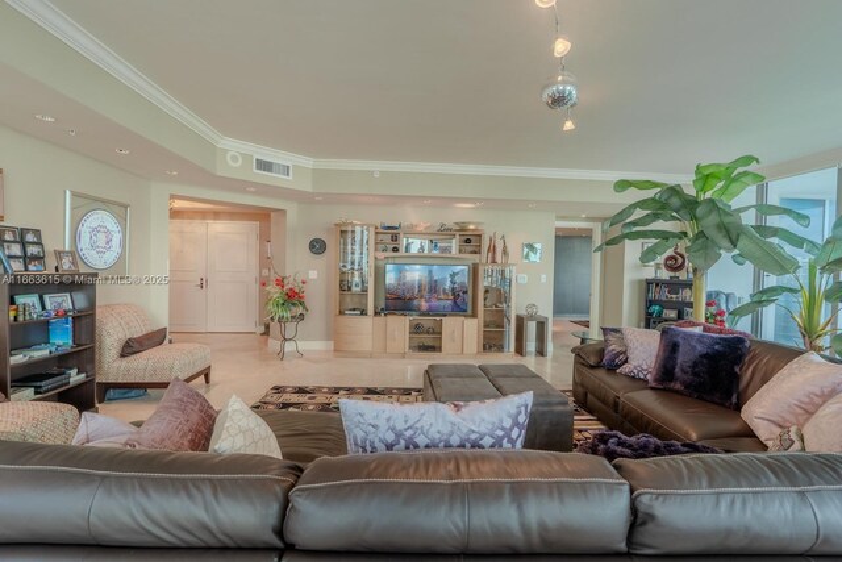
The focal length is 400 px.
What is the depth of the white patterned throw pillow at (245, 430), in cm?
128.6
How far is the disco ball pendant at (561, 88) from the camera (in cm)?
234.4
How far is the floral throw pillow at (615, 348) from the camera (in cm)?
342.8
